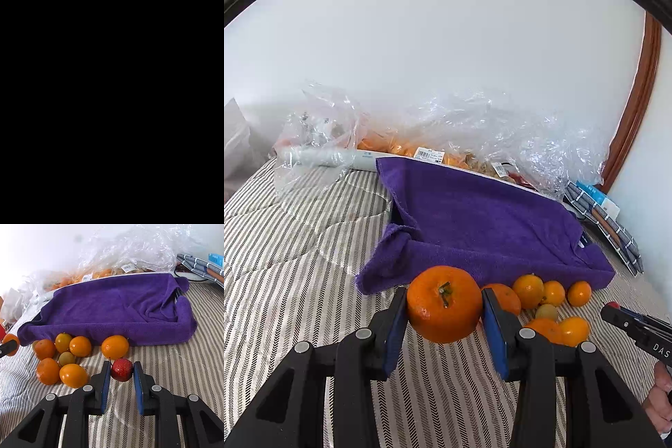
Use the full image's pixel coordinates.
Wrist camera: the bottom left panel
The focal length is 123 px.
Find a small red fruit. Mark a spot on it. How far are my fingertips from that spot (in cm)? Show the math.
Where the fingertips would meet: at (122, 367), depth ≈ 12.9 cm
Small red fruit: at (121, 370), depth ≈ 10.6 cm
Forward = object depth - fingertip depth = 10.6 - 12.9 = -2.3 cm
Right of the fingertips ≈ -0.1 cm
Down from the fingertips ≈ -0.4 cm
Total distance = √(forward² + right² + down²) = √((-2.3)² + (-0.1)² + (-0.4)²) = 2.3 cm
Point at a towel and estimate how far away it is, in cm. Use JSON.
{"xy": [112, 309], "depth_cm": 24.8}
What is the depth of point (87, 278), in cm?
40.8
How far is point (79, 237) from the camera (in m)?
0.37
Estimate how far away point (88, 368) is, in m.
0.16
